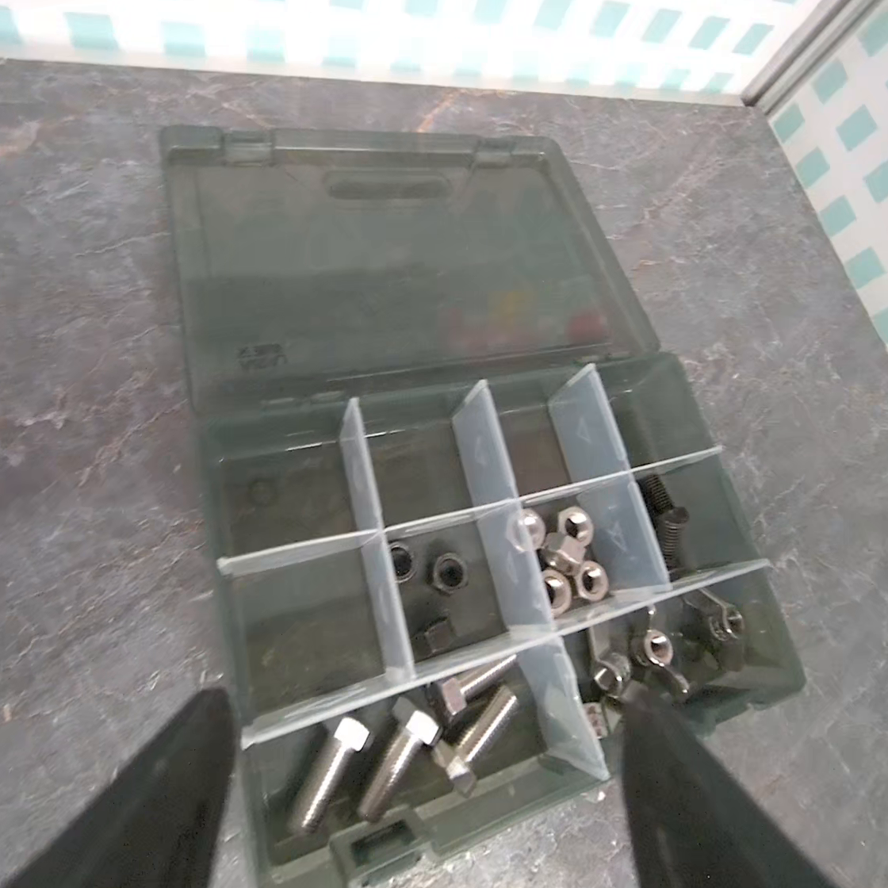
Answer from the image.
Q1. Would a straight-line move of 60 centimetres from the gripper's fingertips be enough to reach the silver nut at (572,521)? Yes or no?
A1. Yes.

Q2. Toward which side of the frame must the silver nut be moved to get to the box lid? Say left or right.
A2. Left.

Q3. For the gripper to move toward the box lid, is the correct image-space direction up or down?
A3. Up.

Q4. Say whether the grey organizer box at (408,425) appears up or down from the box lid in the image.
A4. Down.

